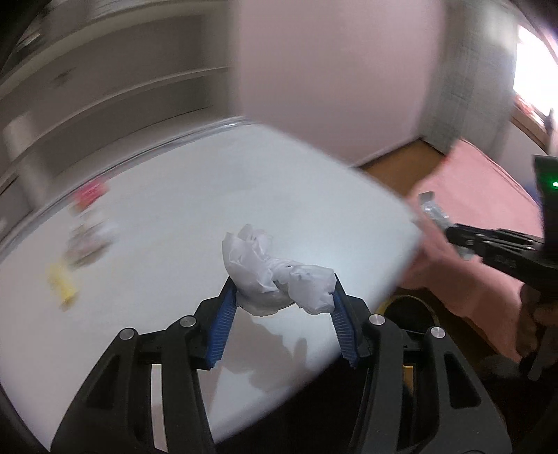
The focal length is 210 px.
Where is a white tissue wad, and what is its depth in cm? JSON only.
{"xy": [268, 283], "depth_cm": 10.1}
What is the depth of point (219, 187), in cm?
25.7
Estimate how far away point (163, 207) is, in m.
0.23
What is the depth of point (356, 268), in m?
0.19
